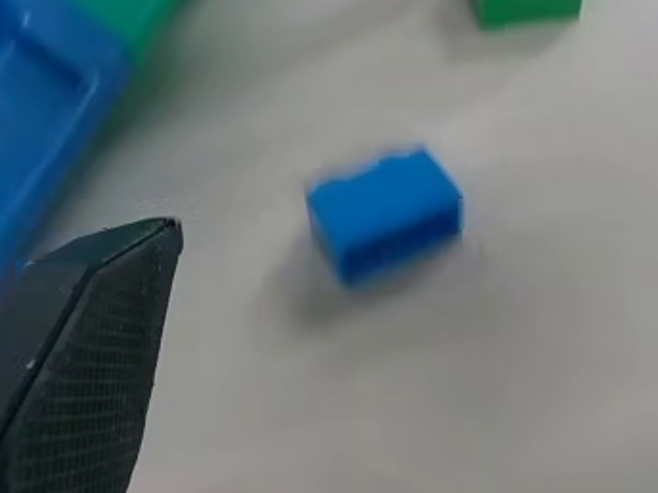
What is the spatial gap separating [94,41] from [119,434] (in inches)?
5.22

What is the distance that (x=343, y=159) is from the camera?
0.679 feet

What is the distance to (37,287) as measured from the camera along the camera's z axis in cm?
7.6

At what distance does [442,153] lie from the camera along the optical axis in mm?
204

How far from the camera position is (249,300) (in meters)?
0.182

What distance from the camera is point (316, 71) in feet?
0.763

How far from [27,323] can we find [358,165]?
14.2 cm

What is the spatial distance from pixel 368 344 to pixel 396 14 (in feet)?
0.414

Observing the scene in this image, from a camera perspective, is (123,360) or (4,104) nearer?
(123,360)

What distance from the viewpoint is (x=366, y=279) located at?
18.1 centimetres

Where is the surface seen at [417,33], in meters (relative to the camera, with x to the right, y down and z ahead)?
(0.029, -0.069, 0.239)

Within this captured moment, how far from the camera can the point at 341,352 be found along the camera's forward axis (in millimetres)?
170

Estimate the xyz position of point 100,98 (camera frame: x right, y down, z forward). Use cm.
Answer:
(-5.6, -3.7, 18.8)

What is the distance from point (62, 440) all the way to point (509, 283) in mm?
125

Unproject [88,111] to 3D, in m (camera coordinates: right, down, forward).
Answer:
(-0.058, -0.033, 0.184)

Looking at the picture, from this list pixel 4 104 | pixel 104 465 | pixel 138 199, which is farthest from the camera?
pixel 138 199

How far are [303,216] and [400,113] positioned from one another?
46 millimetres

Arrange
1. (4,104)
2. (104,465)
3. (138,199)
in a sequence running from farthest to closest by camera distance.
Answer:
(138,199)
(4,104)
(104,465)

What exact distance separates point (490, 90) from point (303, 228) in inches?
2.84

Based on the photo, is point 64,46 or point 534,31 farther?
point 534,31

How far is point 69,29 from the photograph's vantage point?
18.4 centimetres

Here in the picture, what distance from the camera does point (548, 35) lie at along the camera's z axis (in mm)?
230

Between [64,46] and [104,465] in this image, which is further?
[64,46]
